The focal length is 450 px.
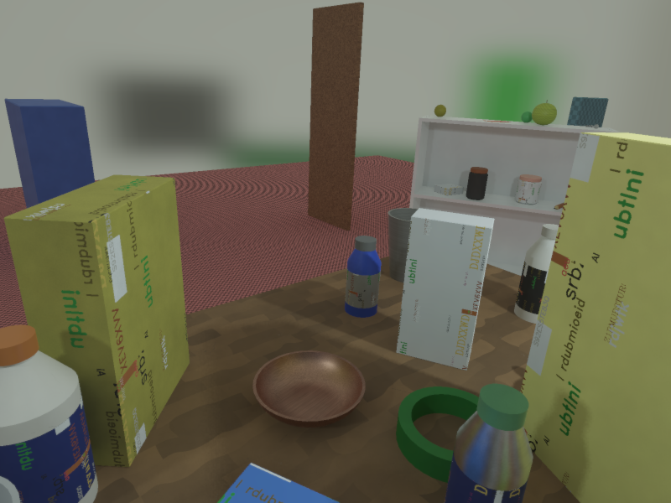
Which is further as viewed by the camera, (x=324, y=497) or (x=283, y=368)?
(x=283, y=368)

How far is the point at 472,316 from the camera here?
1.673ft

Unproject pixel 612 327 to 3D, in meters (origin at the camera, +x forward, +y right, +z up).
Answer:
(0.329, 0.203, -0.056)

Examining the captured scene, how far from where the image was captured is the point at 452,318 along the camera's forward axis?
52.0 centimetres

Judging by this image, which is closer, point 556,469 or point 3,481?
point 3,481

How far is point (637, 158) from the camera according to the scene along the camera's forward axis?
0.302 m

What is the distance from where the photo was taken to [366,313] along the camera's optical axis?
64.2 centimetres

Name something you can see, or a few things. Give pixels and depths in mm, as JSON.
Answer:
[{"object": "box", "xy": [443, 286], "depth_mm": 512}, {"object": "bowl", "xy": [309, 388], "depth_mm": 484}, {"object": "bottle", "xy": [491, 450], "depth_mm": 283}]

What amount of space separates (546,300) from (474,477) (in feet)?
0.562

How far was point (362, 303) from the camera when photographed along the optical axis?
0.636 meters

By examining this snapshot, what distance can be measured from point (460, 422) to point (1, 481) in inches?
14.72

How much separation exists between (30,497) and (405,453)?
288mm

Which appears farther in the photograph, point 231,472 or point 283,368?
point 283,368

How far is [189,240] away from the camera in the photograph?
279.4cm

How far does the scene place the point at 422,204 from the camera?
189.3 centimetres

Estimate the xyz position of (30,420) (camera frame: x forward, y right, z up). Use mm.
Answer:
(289, -196, -109)

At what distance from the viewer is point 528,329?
0.635m

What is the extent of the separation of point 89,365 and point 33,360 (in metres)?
0.048
